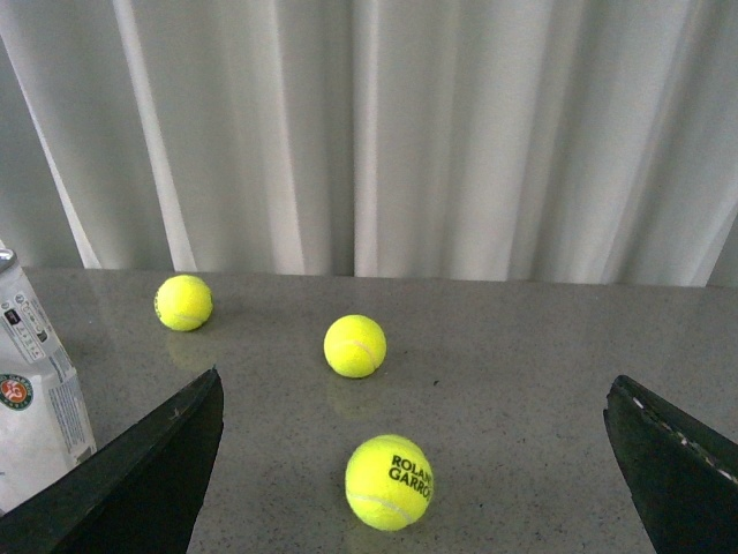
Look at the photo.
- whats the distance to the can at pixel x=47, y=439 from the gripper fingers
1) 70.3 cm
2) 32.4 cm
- 2
